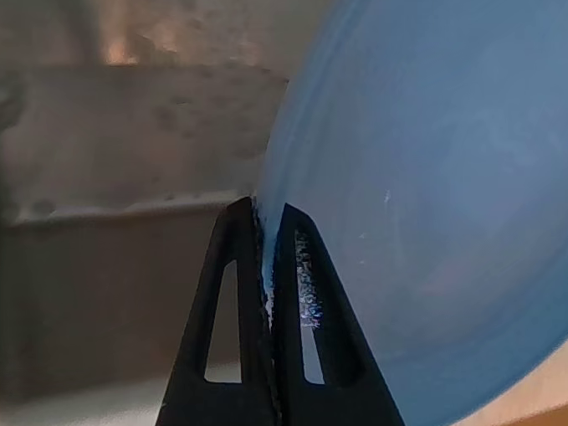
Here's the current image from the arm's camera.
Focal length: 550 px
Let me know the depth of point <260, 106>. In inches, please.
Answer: 18.3 in.
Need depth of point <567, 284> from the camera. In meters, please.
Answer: 0.224 m.
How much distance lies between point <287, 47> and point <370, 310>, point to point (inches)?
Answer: 12.7 in.
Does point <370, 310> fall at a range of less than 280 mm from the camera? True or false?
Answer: True.
